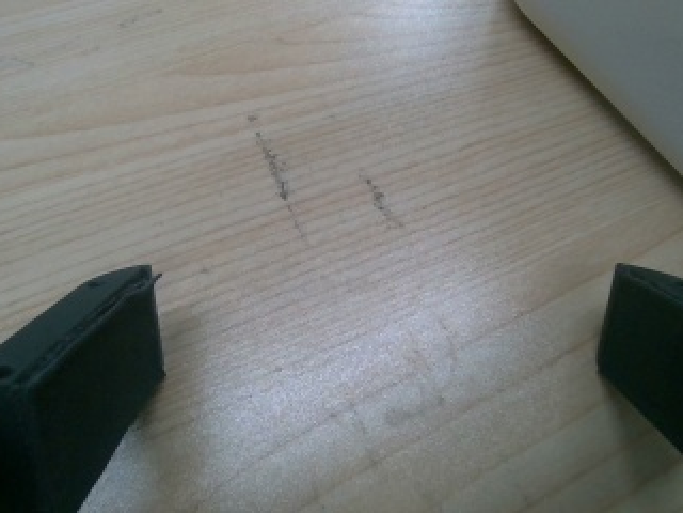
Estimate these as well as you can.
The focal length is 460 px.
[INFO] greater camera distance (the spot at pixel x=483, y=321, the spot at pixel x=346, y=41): spot at pixel x=346, y=41
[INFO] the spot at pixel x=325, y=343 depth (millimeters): 99
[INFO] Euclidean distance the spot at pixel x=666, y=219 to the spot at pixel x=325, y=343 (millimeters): 89
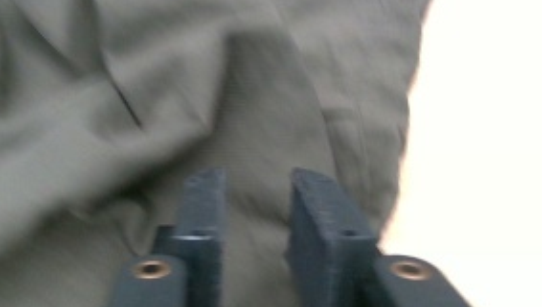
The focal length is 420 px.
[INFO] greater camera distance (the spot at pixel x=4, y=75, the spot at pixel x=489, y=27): spot at pixel x=489, y=27
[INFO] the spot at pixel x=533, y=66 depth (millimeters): 218
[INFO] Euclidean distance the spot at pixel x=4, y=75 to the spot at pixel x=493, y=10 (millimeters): 243
